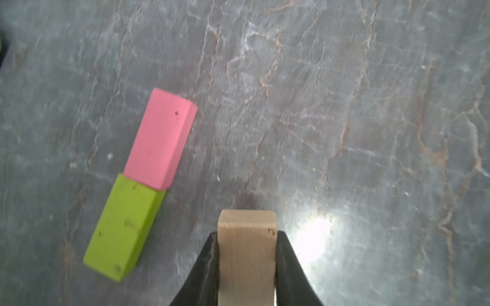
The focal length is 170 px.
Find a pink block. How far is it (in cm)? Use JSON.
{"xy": [166, 125], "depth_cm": 11.5}
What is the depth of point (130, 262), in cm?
11.6
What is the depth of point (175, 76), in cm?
13.2
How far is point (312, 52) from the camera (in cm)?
13.0
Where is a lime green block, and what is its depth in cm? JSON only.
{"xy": [133, 203], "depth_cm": 11.4}
